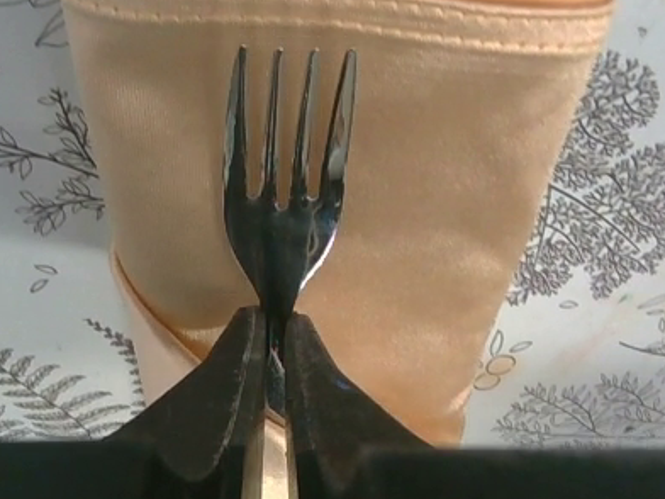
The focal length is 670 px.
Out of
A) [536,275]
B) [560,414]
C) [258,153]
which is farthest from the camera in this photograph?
[560,414]

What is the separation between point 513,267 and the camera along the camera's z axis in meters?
0.146

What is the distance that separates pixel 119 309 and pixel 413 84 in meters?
0.094

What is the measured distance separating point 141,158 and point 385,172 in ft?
0.149

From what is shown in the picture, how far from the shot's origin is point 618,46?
5.86 inches

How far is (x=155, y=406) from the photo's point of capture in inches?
3.49

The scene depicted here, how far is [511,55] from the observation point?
11.0 centimetres

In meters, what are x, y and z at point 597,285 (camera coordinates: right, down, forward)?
(0.077, 0.011, 0.199)

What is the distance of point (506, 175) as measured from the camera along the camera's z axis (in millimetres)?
128

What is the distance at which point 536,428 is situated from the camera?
24.2cm

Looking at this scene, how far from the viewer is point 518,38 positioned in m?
0.108

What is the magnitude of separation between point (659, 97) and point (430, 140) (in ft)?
0.237

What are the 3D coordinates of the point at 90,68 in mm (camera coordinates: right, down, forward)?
(-41, -31, 109)

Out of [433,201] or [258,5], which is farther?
[433,201]

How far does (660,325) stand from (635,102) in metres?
0.089

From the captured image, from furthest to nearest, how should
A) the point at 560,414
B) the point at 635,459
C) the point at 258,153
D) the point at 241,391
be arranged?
the point at 560,414, the point at 258,153, the point at 241,391, the point at 635,459

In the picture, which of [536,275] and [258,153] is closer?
[258,153]

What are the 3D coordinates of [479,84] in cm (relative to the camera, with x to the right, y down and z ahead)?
(2.5, -2.8, 11.4)

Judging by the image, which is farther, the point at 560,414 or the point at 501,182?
the point at 560,414

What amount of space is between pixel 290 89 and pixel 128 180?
0.036 meters

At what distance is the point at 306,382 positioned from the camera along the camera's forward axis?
100 mm

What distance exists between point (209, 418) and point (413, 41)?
0.067 meters

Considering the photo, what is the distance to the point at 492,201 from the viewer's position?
13.2cm
